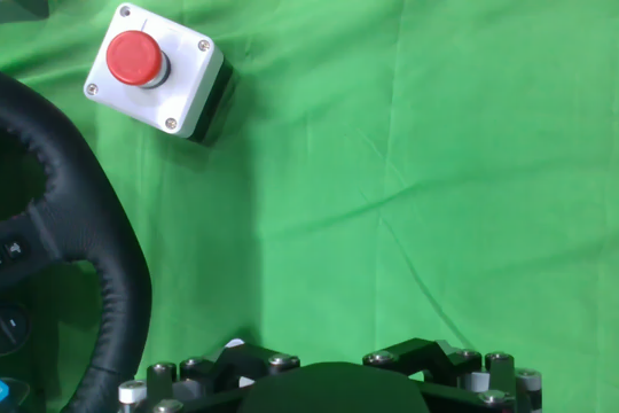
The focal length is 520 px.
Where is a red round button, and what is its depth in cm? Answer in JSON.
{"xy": [134, 57], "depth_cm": 32.7}
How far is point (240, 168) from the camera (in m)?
0.423
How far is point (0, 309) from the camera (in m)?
0.297
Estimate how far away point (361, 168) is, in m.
0.426
